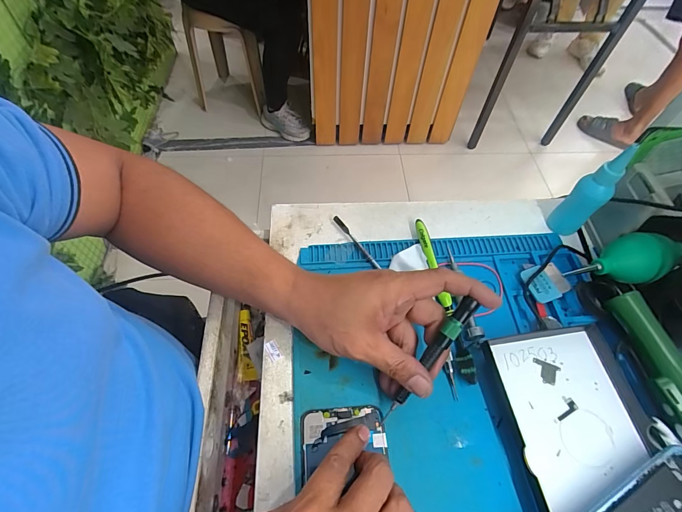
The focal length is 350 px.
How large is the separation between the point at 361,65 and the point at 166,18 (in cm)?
83.7

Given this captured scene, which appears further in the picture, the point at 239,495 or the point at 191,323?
the point at 191,323

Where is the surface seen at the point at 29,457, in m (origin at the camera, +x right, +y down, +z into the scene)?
(-0.155, 0.100, 0.176)

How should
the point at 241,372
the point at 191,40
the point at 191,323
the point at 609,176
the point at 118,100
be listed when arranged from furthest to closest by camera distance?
the point at 191,40
the point at 118,100
the point at 191,323
the point at 241,372
the point at 609,176

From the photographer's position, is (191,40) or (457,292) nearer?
(457,292)

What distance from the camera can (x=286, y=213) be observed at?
1.422ft

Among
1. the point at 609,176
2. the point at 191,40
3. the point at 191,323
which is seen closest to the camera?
the point at 609,176

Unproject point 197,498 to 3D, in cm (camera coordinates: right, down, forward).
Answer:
(-12.3, 20.7, 30.0)

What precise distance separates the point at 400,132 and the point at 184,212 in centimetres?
140.0

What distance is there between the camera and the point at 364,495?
22.6 cm

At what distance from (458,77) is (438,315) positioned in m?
1.356

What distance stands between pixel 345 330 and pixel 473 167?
1.546 metres

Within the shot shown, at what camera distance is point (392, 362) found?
282 millimetres

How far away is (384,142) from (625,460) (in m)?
1.469

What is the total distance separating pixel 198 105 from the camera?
1844 millimetres

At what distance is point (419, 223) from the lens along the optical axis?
0.410 meters

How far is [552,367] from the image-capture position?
0.326m

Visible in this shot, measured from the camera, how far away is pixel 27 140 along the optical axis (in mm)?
248

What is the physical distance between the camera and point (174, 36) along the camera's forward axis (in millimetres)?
1491

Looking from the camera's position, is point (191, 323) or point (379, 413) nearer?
point (379, 413)

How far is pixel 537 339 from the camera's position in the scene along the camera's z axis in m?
0.338

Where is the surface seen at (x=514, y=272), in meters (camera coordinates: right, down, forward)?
(0.195, 0.019, 0.396)

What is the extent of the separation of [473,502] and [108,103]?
1.570m
